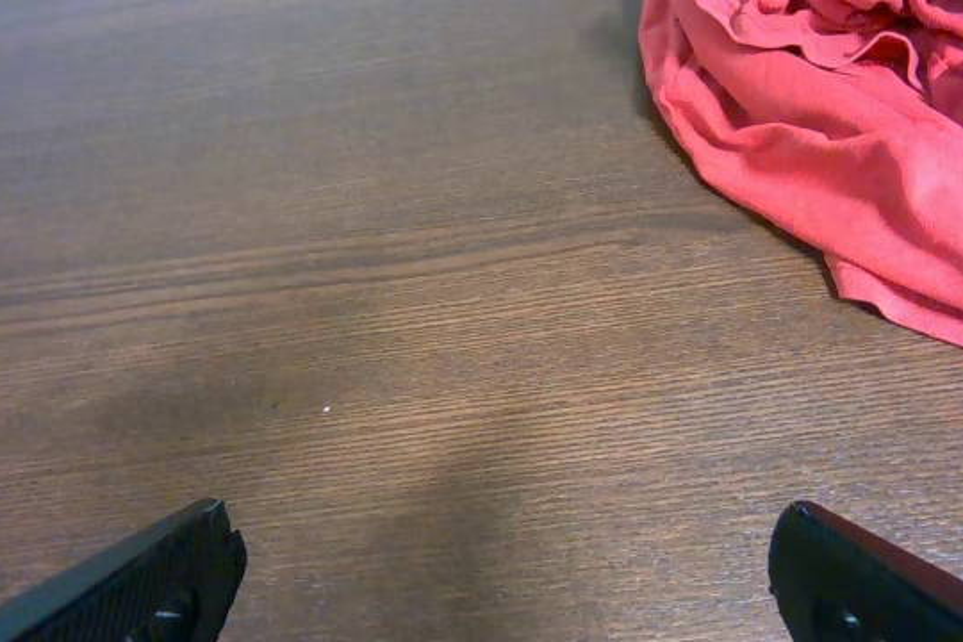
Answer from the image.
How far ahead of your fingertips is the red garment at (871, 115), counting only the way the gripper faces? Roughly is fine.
About 6 inches
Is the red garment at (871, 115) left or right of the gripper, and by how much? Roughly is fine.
6 inches right
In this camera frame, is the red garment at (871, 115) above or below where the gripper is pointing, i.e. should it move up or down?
Up
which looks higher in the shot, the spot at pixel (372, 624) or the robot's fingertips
The robot's fingertips
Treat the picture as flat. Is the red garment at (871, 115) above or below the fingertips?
Above
